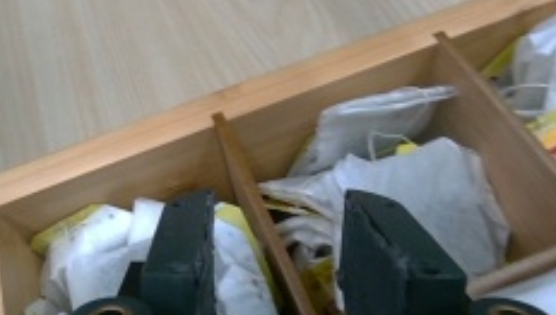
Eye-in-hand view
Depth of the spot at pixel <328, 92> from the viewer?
15.5 centimetres

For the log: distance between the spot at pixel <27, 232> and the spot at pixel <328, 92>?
9.8 centimetres

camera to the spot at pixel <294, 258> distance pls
14.8 centimetres

